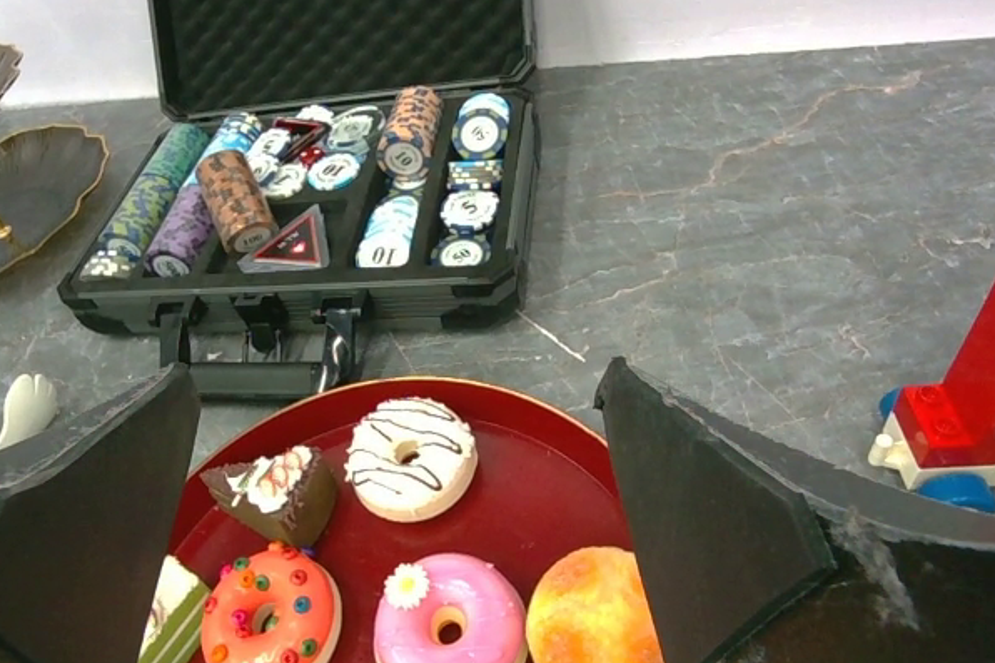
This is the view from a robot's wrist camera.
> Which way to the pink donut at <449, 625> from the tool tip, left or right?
Right.
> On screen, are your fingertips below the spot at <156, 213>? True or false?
True.
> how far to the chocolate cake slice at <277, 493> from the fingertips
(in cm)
24.0 cm.
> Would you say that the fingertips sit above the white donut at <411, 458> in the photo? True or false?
True.
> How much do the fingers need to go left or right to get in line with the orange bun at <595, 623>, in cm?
Right 7.9 cm.
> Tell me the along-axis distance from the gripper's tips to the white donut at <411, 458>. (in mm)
103 mm.
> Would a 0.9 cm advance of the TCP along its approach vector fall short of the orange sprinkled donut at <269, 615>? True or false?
True.
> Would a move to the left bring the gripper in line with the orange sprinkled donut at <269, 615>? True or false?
True.
